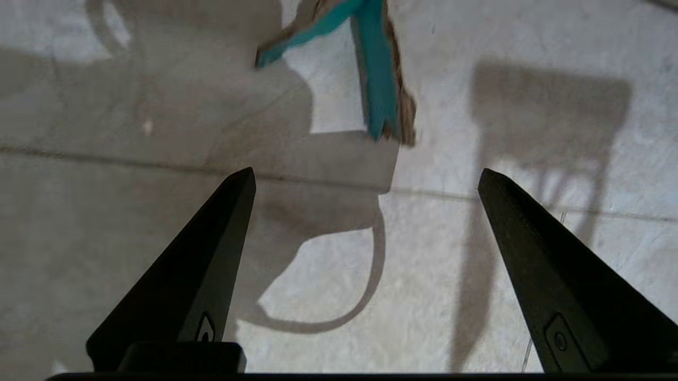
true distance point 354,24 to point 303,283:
14.6 centimeters
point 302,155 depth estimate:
18.5 centimeters
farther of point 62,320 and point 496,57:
point 496,57
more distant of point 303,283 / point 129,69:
point 303,283
